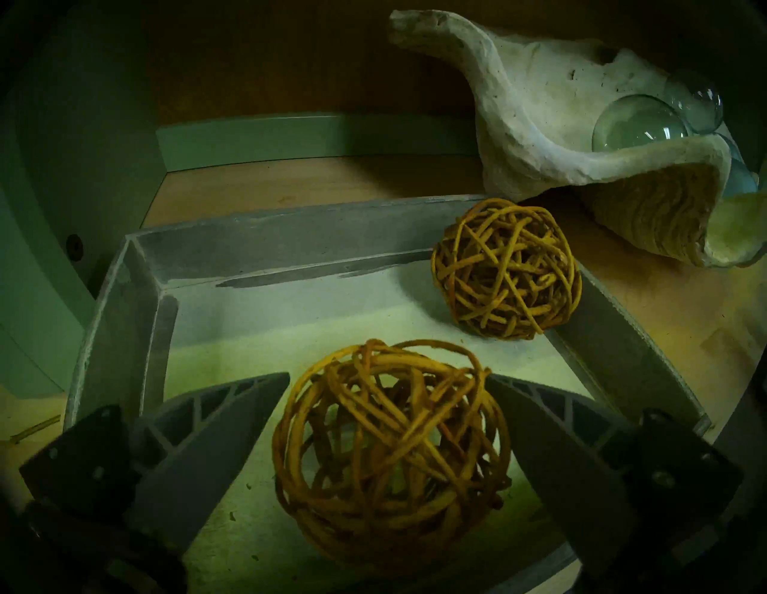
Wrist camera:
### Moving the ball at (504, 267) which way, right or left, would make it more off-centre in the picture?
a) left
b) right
b

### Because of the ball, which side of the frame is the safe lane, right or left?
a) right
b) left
b

